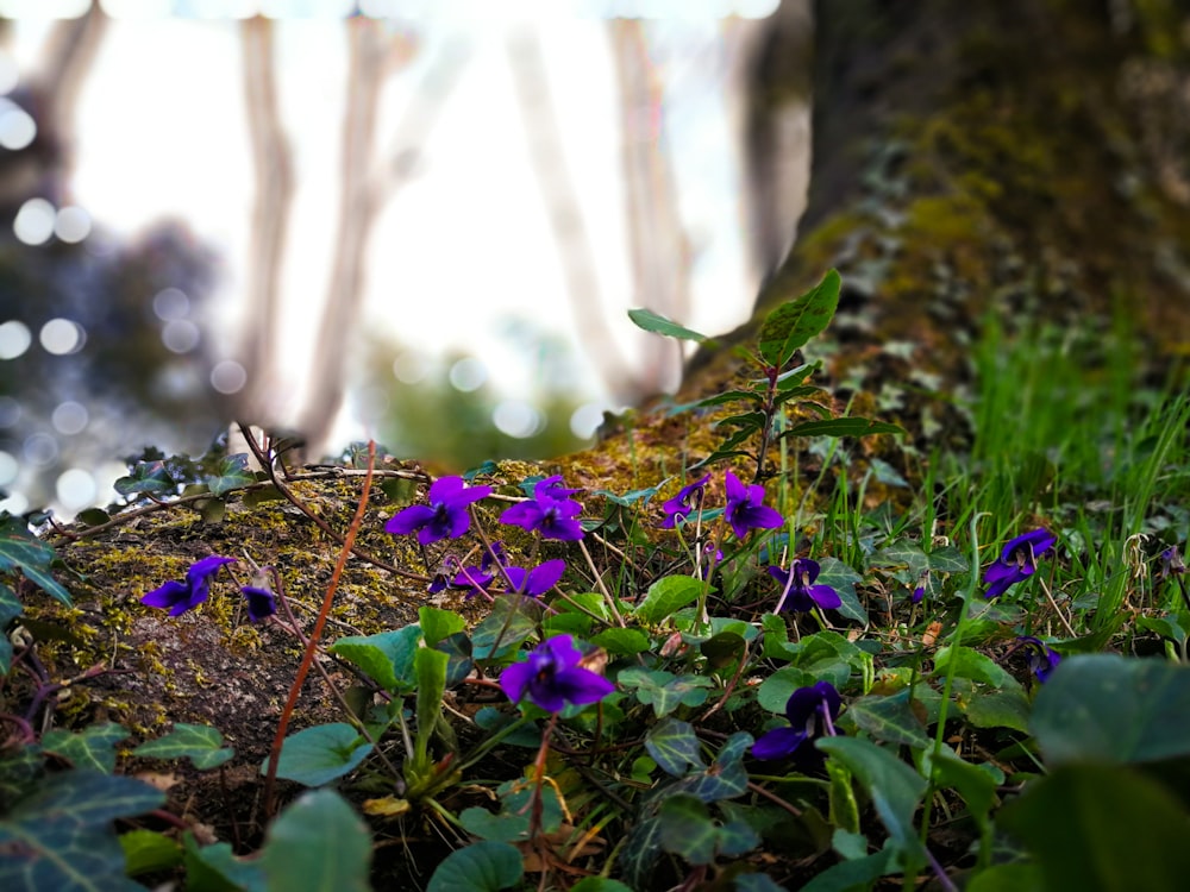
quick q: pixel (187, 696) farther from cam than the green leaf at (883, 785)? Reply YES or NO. YES
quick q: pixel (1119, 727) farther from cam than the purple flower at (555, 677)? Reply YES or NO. NO
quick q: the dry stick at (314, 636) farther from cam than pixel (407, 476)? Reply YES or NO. NO
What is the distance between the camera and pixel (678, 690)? about 21.2 centimetres
